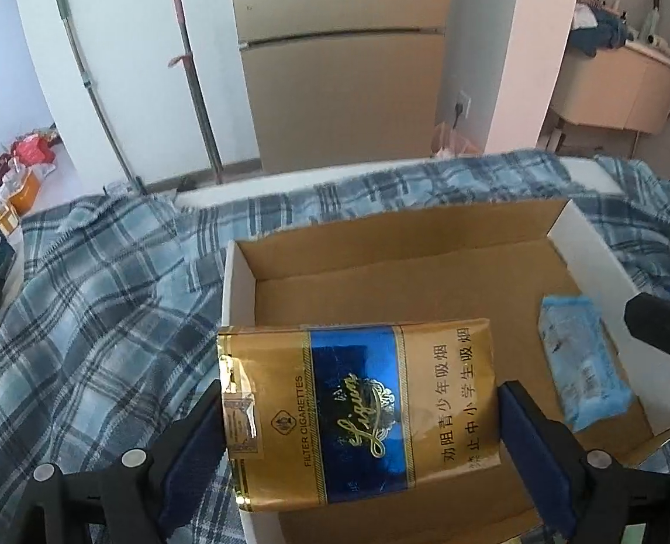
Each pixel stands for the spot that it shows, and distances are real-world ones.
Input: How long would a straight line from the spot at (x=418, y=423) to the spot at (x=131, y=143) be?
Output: around 65.2 inches
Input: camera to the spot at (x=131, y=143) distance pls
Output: around 52.2 inches
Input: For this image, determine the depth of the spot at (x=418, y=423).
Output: around 3.9 inches
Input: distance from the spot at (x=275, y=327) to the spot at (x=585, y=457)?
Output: around 3.6 inches
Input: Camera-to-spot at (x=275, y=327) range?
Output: around 4.1 inches
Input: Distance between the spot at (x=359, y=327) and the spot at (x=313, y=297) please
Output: around 4.8 inches
